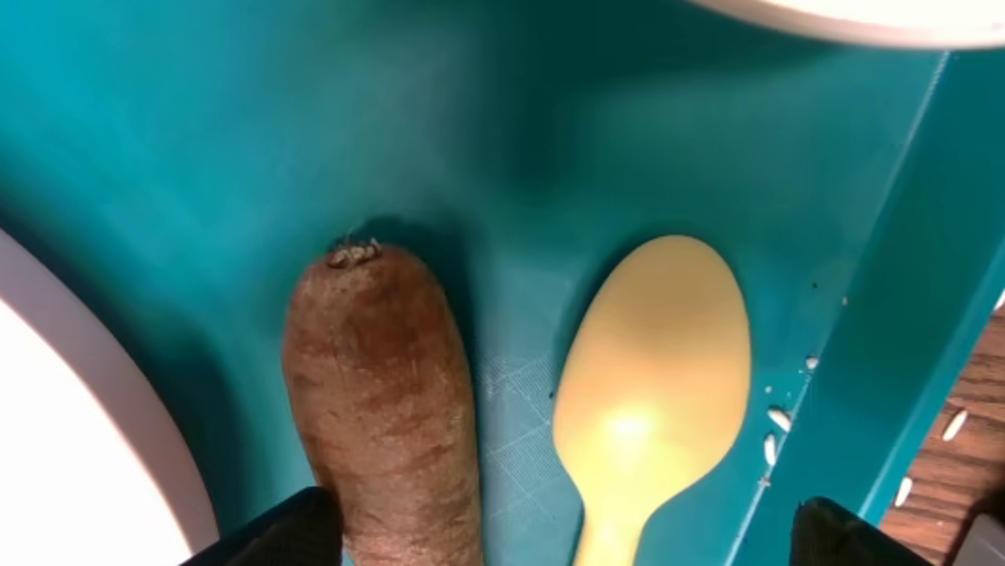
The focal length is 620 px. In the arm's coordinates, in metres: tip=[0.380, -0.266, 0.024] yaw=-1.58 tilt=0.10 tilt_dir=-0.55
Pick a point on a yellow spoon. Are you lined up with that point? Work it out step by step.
Yellow spoon: pixel (655, 375)
Going straight down, the gripper lands at: (557, 456)
Gap right in the image ≈ 0.017 m
Gap up in the image ≈ 0.017 m
Image right, in the arm's axes = (cos(yaw), sin(yaw)) = (cos(-1.58), sin(-1.58)) = (-0.009, -1.000)
Image up, in the arm's axes = (-sin(yaw), cos(yaw)) = (1.000, -0.009)
Move = gap right · image right + gap up · image up = 0.017 · (-0.009, -1.000) + 0.017 · (1.000, -0.009) = (0.017, -0.017) m
Target = tip + move = (0.380, -0.266) + (0.017, -0.017) = (0.397, -0.283) m
Distance to move = √(0.017² + (-0.017)²) = 0.024 m
Lined up (within 0.02 m)? 0.024 ≥ 0.02, so no
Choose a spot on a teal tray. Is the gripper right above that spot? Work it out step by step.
Teal tray: pixel (510, 114)
Going straight down, the gripper lands at: (557, 456)
Gap right in the image ≈ -0.008 m
Gap up in the image ≈ 0.059 m
Image right, in the arm's axes = (cos(yaw), sin(yaw)) = (cos(-1.58), sin(-1.58)) = (-0.009, -1.000)
Image up, in the arm's axes = (-sin(yaw), cos(yaw)) = (1.000, -0.009)
Move = gap right · image right + gap up · image up = -0.008 · (-0.009, -1.000) + 0.059 · (1.000, -0.009) = (0.059, 0.007) m
Target = tip + move = (0.380, -0.266) + (0.059, 0.007) = (0.439, -0.259) m
Distance to move = √(0.059² + 0.007²) = 0.059 m
Lined up (within 0.02 m)? 0.059 ≥ 0.02, so no
